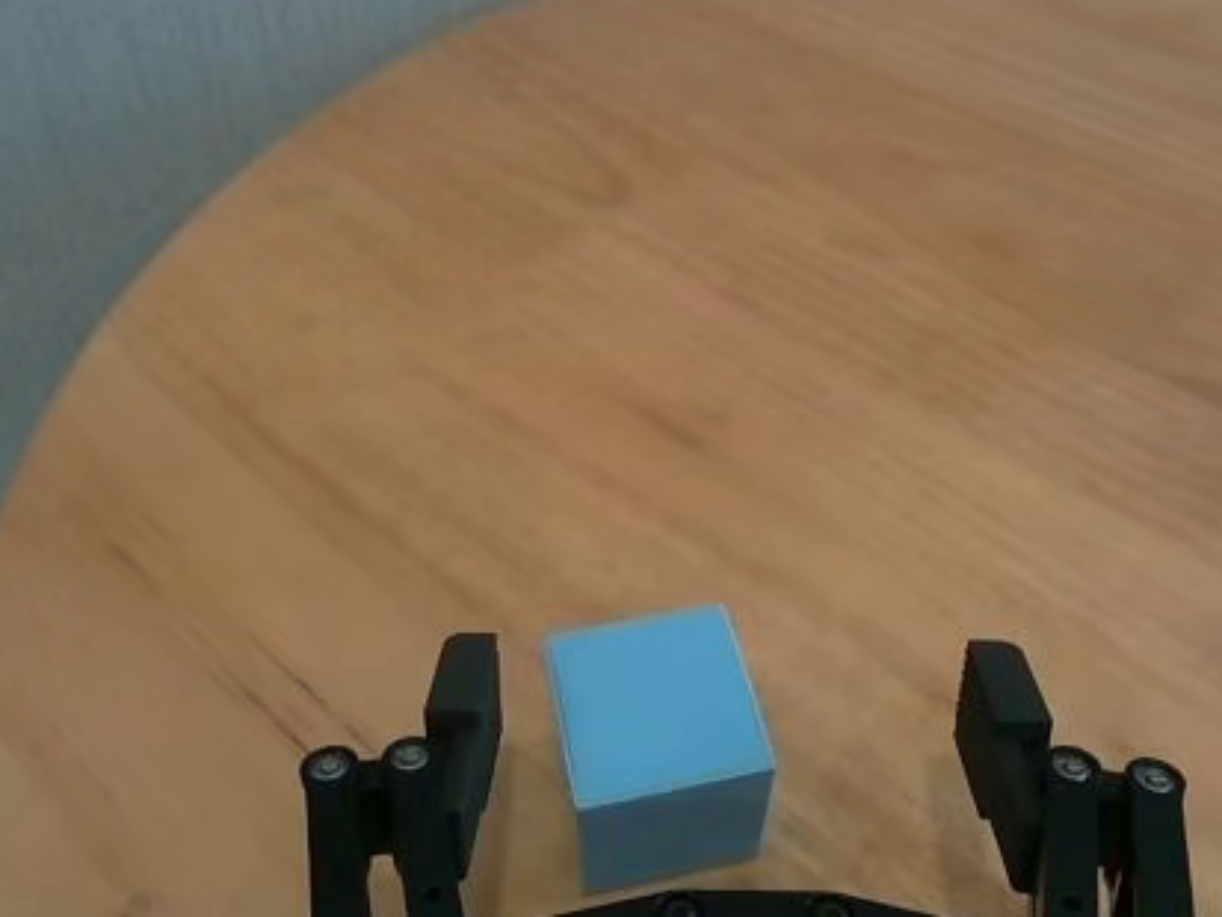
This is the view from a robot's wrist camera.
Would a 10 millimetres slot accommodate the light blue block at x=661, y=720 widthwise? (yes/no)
no
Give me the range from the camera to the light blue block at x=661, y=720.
around 173 millimetres
